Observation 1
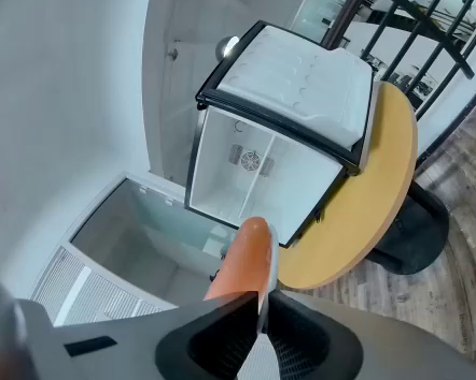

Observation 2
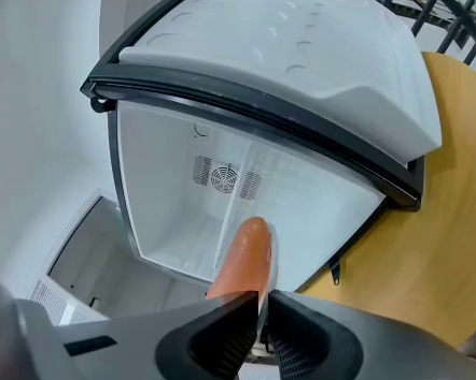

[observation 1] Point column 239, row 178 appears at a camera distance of 29.1 inches.
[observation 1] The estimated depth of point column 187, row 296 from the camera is 113.8 inches.
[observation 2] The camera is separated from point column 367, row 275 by 7.7 inches.
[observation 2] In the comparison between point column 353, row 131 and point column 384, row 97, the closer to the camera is point column 384, row 97.
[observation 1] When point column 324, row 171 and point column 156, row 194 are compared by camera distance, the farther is point column 156, row 194.
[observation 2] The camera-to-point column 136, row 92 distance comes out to 6.0 inches.
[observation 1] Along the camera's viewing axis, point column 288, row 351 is 2.6 inches out.
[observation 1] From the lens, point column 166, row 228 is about 83.0 inches away.
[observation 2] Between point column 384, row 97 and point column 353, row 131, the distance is 1.8 inches.
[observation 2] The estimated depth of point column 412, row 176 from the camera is 5.1 inches.
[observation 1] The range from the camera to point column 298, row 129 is 14.1 inches.
